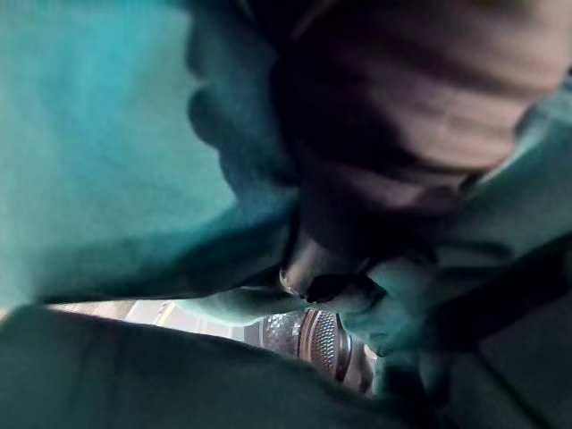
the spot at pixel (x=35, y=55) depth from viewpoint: 2.4 in
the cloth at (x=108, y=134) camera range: 2.2 in
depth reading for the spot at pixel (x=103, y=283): 2.7 in
